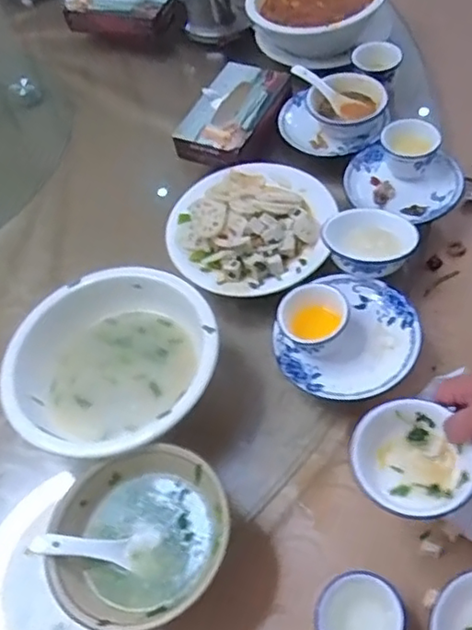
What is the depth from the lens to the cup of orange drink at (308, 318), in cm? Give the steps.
Edge pixels: (276, 318), (349, 318)
Actual span across the line of sight ~ 8.2 cm
Span in the image = 349 - 276 = 73 px
Focal length ~ 610 px
Depth = focal length * actual span / span in the image = 610 * 8.2 / 73 = 68.5 cm
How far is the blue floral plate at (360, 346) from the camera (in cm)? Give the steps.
Edge pixels: (271, 337), (423, 337)
Actual span across the line of sight ~ 17.2 cm
Span in the image = 423 - 271 = 152 px
Depth = focal length * actual span / span in the image = 610 * 17.2 / 152 = 69.0 cm
